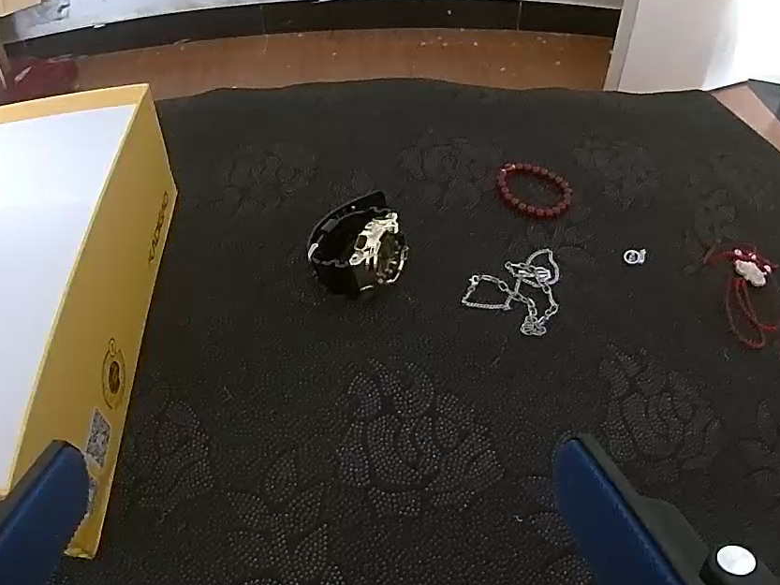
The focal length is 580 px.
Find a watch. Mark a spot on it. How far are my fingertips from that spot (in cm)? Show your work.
Where the fingertips would meet: at (313, 428), depth ≈ 13.1 cm
Watch: at (357, 249), depth ≈ 36.9 cm
Ahead = object depth - fingertip depth = 36.9 - 13.1 = 23.8 cm
Right of the fingertips ≈ 2.7 cm
Down from the fingertips ≈ -5.4 cm
Distance = √(ahead² + right² + down²) = √(23.8² + 2.7² + (-5.4)²) = 24.6 cm
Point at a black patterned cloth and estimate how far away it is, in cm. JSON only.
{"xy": [336, 557], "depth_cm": 27.8}
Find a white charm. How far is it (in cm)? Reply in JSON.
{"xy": [538, 270], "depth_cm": 39.7}
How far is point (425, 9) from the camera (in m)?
1.59
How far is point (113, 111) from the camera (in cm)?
40.5
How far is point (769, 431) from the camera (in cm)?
29.3
